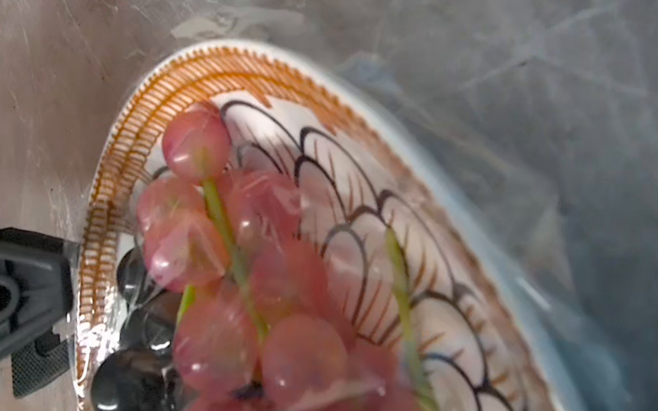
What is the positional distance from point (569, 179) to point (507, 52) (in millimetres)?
27

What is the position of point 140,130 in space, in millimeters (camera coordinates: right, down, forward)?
(-58, -22, 153)

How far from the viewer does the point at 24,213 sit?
452mm

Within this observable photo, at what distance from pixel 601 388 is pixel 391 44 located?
0.08 metres

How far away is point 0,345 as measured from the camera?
0.14 meters

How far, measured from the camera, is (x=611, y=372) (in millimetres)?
96

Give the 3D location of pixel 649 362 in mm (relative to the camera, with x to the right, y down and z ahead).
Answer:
(54, 24, 92)

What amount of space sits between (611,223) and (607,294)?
0.01 meters

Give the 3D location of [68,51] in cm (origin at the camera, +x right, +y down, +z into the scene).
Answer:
(-17.6, -9.7, 33.0)

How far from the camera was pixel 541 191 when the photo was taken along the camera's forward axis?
0.339 ft

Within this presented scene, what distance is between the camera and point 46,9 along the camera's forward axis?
14.47 inches

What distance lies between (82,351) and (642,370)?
0.18 m

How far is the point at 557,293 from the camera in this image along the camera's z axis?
10.2 cm

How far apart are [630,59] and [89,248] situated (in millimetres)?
178

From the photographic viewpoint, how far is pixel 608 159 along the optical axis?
0.10 metres

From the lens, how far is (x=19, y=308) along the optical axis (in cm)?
14.4

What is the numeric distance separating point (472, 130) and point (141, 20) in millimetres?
190

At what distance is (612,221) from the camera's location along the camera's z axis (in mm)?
95
